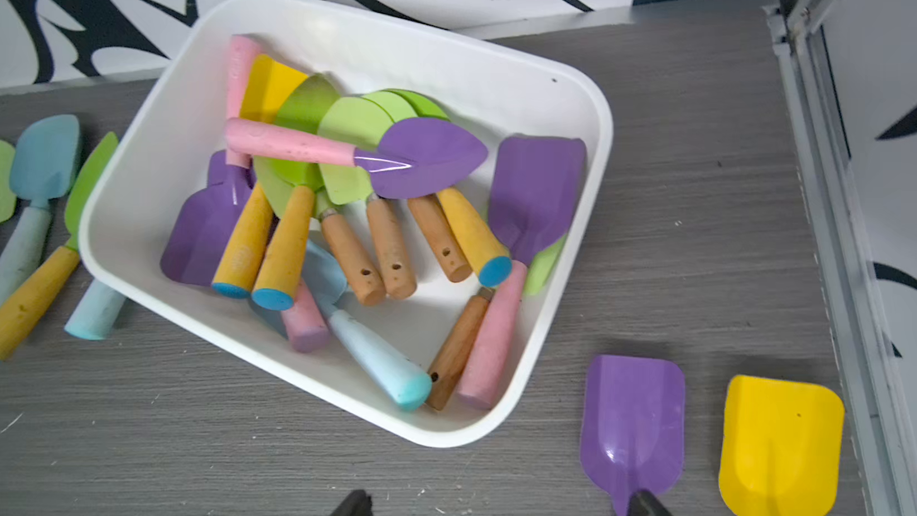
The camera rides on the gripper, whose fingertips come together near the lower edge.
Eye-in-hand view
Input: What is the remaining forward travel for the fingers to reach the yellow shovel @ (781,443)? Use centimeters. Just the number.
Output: 10.8
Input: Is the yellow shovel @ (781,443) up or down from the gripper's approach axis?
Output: down
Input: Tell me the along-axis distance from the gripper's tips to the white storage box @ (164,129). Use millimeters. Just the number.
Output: 266
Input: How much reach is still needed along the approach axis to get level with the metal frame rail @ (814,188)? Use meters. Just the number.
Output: 0.241
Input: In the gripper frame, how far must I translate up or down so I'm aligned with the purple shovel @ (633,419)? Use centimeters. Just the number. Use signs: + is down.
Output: +8.9
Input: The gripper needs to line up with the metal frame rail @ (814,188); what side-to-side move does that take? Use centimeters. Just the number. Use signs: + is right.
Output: +24.3
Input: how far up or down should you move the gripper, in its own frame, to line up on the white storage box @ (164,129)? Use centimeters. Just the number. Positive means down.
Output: -6.3
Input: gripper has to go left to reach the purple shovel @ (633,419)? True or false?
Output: false
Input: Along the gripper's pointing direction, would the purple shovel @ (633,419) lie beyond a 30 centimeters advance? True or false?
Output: false
